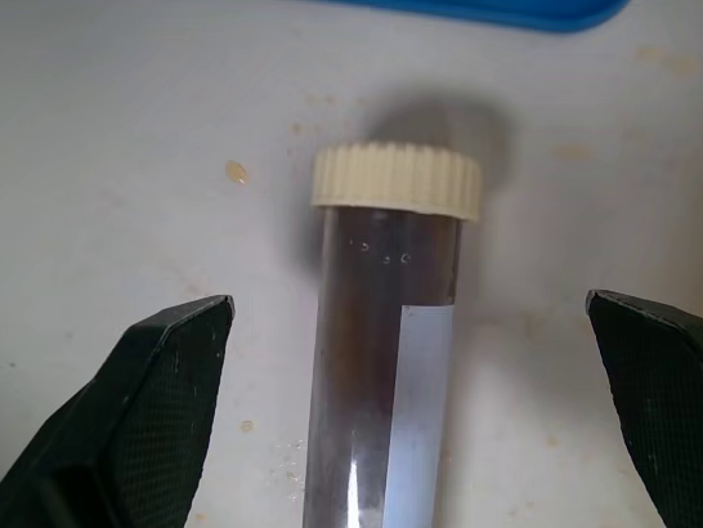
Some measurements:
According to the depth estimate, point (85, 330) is 15.3 cm from the camera.
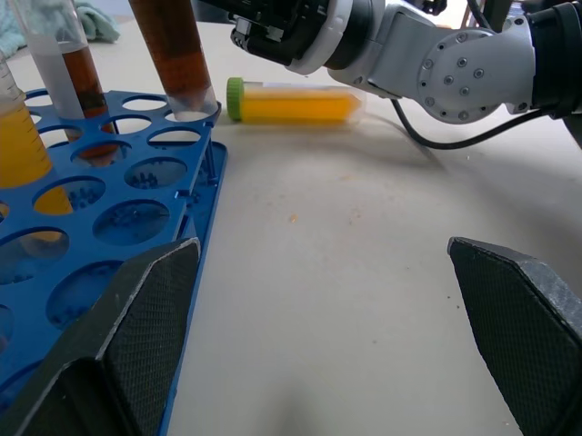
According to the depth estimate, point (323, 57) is 21.3 cm from the camera.
